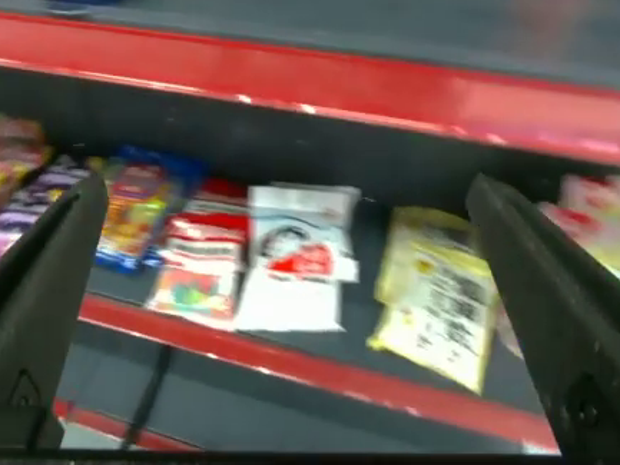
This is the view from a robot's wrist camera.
**Can I get the width of the yellow packet at 437,324?**
Somewhere near 5.1 in.

**Can you tell how far the yellow packet at 437,324 is from the camera?**
23.9 in or so.

